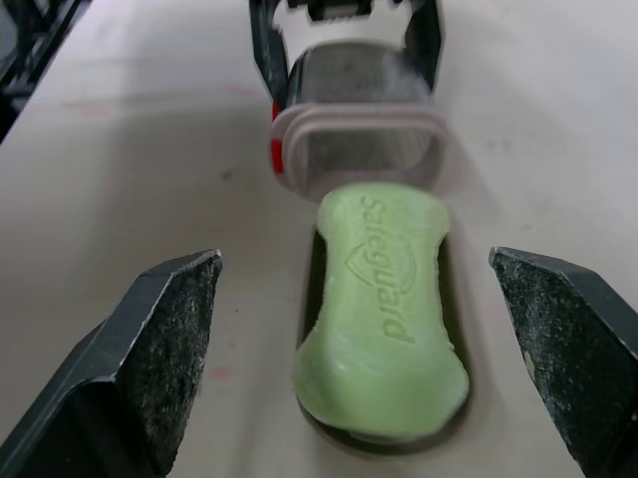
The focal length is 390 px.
For this image, is the shallow beige tray near (460, 289) less than 35 cm away from the camera?
Options: No | Yes

Yes

Tell me the distance from the camera to the spot at pixel (61, 78).
Options: 6.8 cm | 13.4 cm | 26.2 cm

26.2 cm

Between the spot at pixel (429, 104) and the spot at pixel (438, 360), what's closest to the camera?
Options: the spot at pixel (438, 360) | the spot at pixel (429, 104)

the spot at pixel (438, 360)

For this photo, is the spot at pixel (527, 308) or the spot at pixel (373, 449) closer to the camera?
Options: the spot at pixel (373, 449) | the spot at pixel (527, 308)

the spot at pixel (527, 308)

Calculate the distance from the spot at pixel (61, 78) to the shallow beige tray near (460, 289).
Options: 28.8 cm | 13.5 cm

28.8 cm

Can you estimate how far the spot at pixel (438, 360) is from the spot at pixel (527, 308)?
Options: 6.3 cm | 12.8 cm | 3.1 cm

3.1 cm

What's the depth of the spot at pixel (390, 309) in this frame?
Options: 6.5 cm | 3.7 cm | 11.4 cm

11.4 cm

